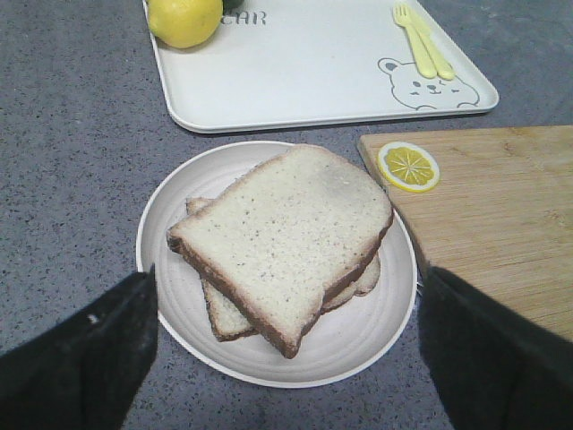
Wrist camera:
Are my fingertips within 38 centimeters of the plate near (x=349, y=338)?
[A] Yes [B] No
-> [A]
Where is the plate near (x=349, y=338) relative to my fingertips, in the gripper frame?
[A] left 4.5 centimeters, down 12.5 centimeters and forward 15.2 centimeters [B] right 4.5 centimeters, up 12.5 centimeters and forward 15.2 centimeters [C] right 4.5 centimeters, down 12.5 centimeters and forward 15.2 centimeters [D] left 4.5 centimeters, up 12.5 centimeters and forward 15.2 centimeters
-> [C]
